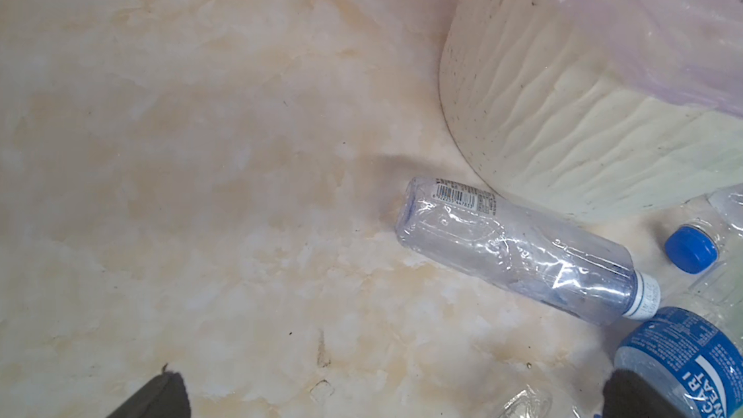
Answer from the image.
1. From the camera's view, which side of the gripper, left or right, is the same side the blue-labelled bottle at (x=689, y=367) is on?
Right.
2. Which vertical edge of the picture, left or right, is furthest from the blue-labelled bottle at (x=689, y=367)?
Left.
